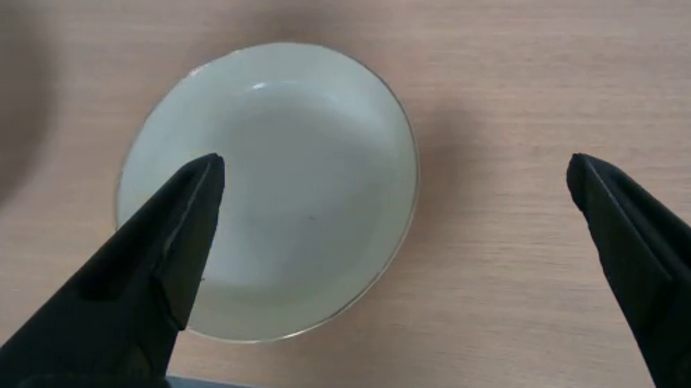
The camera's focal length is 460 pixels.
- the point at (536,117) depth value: 21.2 centimetres
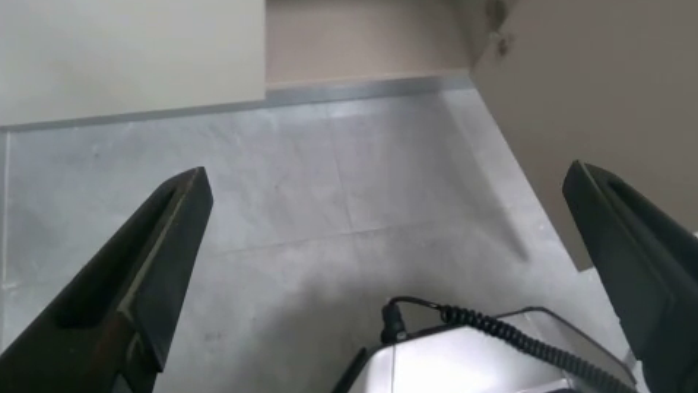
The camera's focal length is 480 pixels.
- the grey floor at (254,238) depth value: 76.5 centimetres
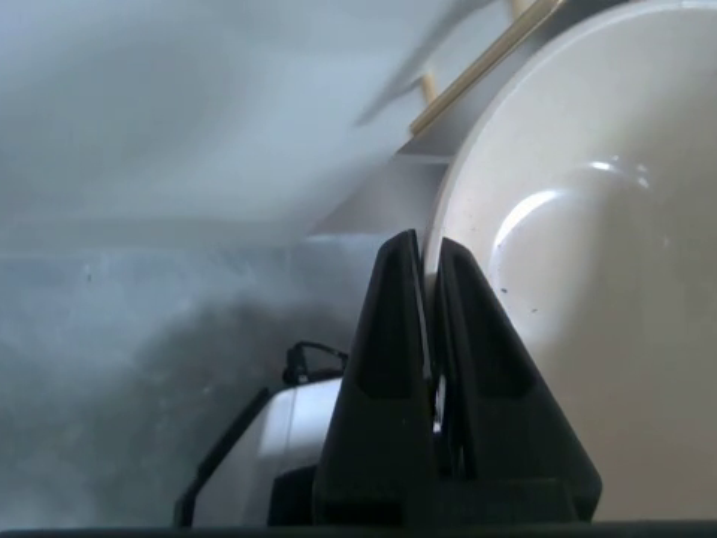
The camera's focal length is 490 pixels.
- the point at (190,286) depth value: 74.1 centimetres
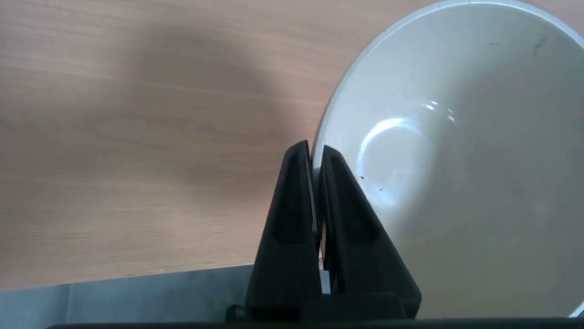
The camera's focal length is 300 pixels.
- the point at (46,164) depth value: 17.5 centimetres
